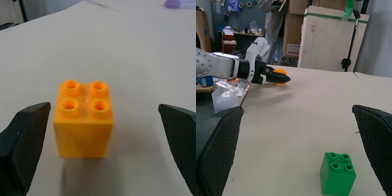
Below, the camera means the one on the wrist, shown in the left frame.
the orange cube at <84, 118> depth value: 8.6cm.
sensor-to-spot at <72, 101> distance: 8.9cm.
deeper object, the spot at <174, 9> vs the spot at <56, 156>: The spot at <174, 9>.
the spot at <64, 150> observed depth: 10.2cm.
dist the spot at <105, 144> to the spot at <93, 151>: 1.2cm.
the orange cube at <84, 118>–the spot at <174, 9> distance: 41.1cm.
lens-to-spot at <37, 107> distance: 8.2cm.
